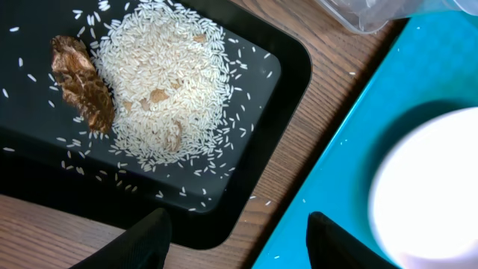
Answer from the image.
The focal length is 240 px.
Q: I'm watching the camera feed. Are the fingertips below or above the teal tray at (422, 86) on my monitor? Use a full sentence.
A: The fingertips appear below the teal tray at (422, 86) in the shot.
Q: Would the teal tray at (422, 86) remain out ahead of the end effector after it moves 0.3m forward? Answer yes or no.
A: no
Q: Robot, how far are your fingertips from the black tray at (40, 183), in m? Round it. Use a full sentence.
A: From the fingertips, the distance to the black tray at (40, 183) comes to 0.19m.
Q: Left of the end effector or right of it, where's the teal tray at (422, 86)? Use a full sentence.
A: To line up with the teal tray at (422, 86), the gripper must shift right.
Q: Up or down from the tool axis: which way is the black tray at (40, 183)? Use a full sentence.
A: For pointing at the black tray at (40, 183), the required vertical shift in the end effector's frame is down.
